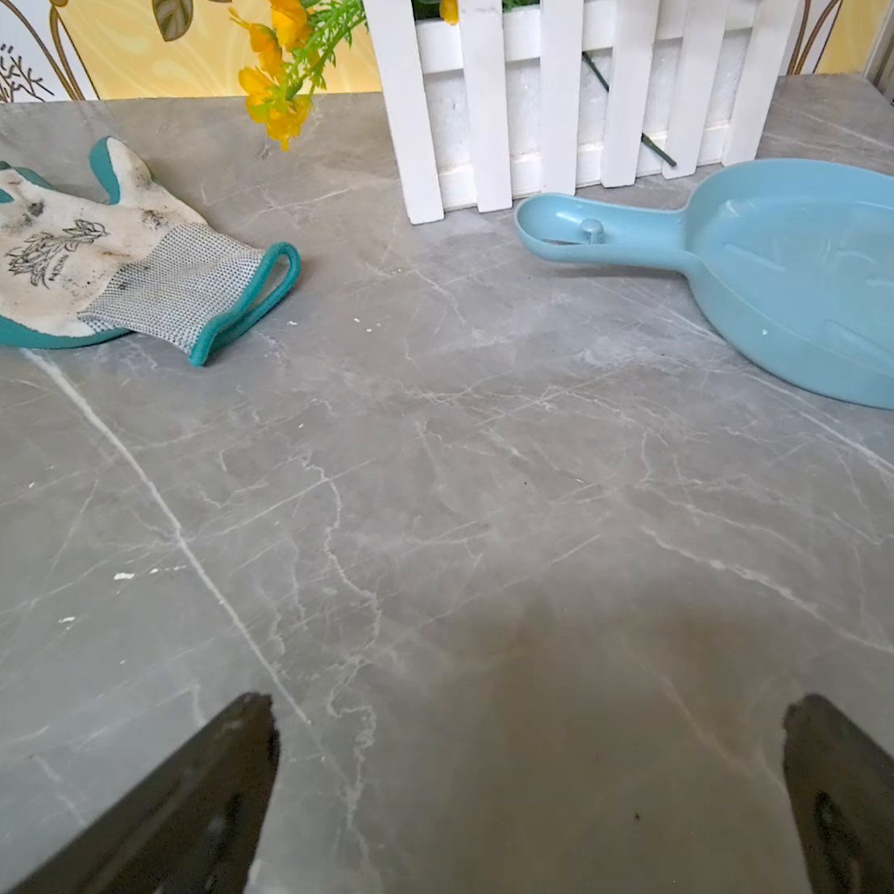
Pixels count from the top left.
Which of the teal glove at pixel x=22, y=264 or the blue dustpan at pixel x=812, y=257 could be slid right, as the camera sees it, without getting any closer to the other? The blue dustpan
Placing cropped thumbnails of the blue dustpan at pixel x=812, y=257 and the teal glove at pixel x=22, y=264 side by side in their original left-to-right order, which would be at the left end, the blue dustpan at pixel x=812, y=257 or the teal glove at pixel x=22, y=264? The teal glove
